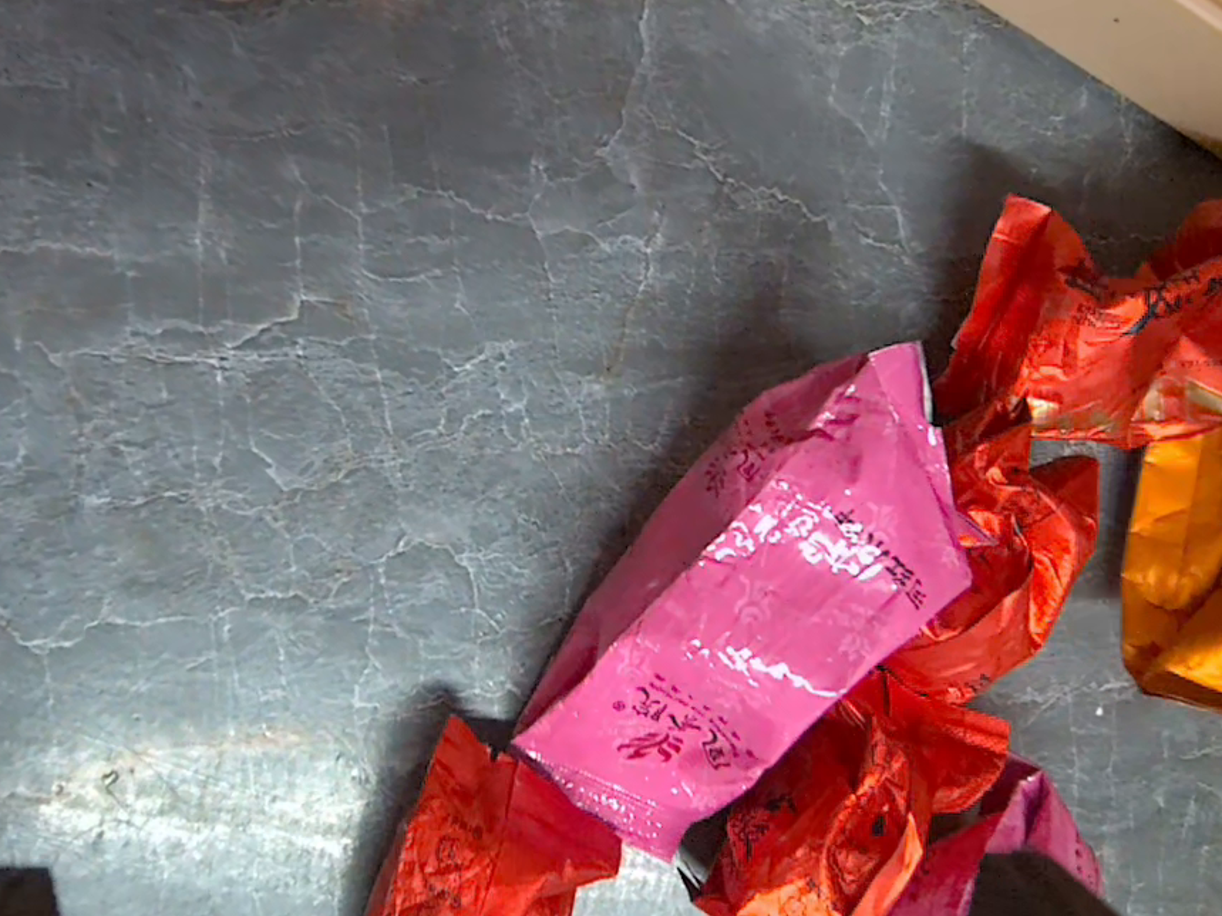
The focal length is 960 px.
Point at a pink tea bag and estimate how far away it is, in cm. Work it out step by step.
Location: (788, 568)
Opposite edges: (553, 777), (934, 426)
Size in pixels = sqrt((934 - 553)^2 + (777 - 426)^2) = 518 px
Actual size: about 11.8 cm
Depth = focal length * actual size / size in pixels = 960 * 11.8 / 518 = 21.9 cm
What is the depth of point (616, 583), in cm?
22.5
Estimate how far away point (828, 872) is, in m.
0.220
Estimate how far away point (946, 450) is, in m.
0.230
